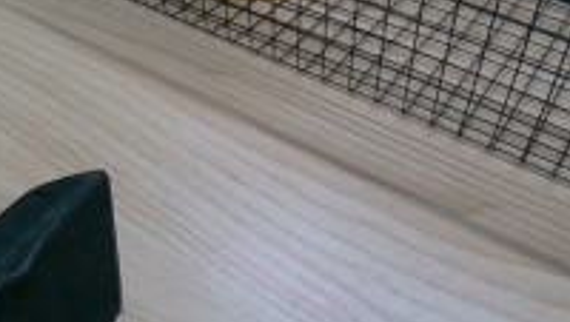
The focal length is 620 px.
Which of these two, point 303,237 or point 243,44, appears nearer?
point 303,237

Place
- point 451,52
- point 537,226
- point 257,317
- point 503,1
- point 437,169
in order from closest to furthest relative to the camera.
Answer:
point 257,317 → point 537,226 → point 437,169 → point 451,52 → point 503,1

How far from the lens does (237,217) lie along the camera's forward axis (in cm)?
23.0

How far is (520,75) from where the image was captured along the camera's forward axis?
0.915 feet

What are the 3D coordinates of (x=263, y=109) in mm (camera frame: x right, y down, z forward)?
(-9, -22, 269)

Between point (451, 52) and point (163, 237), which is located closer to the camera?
point (163, 237)

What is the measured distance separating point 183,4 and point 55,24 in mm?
64

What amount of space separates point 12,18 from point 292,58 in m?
0.145

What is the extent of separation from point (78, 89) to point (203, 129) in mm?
64

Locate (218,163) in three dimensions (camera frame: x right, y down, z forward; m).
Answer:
(-0.026, 0.001, 0.249)

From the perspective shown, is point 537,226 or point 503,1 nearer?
point 537,226

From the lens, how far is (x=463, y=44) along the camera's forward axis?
0.295 m

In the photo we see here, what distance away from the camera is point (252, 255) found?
0.717 feet

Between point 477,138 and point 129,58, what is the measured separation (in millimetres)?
162

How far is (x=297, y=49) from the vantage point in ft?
0.970

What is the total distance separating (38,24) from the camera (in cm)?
31.6

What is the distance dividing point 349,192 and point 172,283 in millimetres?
74

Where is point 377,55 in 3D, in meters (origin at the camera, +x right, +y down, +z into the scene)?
(0.044, -0.049, 0.290)

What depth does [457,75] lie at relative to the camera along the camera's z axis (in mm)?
280

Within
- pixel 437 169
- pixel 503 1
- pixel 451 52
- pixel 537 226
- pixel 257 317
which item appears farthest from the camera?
pixel 503 1

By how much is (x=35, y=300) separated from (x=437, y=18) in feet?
0.909

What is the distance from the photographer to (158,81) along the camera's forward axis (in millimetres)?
284

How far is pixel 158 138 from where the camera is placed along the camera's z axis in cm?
25.9
